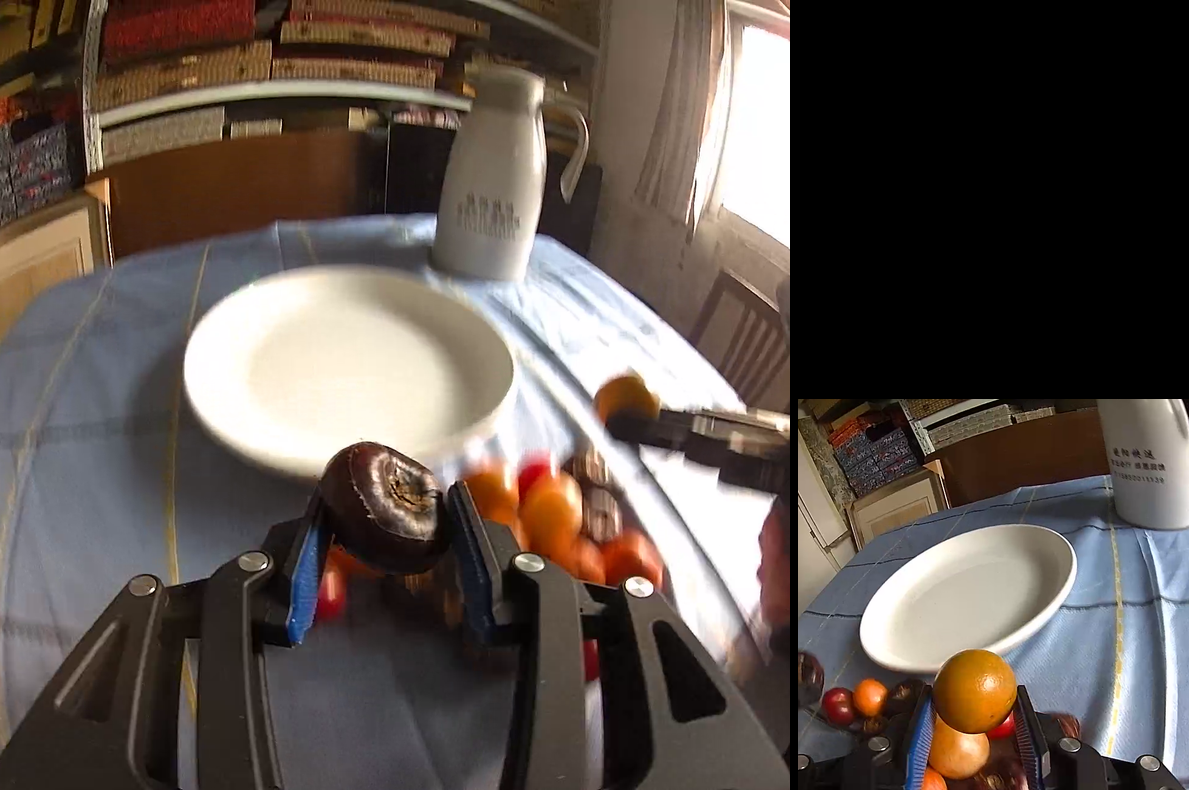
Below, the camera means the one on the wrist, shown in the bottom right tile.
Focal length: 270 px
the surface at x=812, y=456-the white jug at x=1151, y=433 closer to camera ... The white jug at x=1151, y=433.
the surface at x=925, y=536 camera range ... 58 cm.
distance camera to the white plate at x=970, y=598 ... 32 cm.
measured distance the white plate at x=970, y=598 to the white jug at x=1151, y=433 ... 31 cm.
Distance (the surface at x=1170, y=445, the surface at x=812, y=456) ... 168 cm.
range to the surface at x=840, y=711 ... 21 cm.
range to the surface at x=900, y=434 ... 119 cm.
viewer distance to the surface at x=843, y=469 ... 136 cm.
